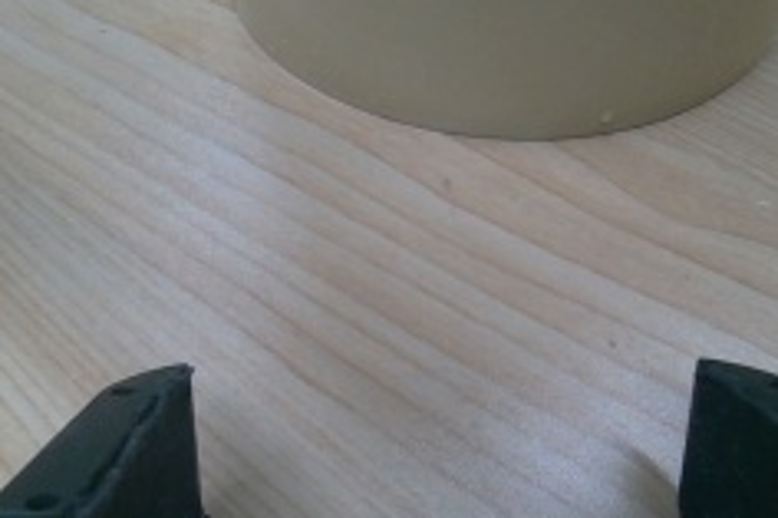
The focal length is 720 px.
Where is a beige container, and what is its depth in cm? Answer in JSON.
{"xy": [519, 51], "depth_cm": 12.6}
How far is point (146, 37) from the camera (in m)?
0.159
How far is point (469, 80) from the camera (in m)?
0.132
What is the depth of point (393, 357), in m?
0.118
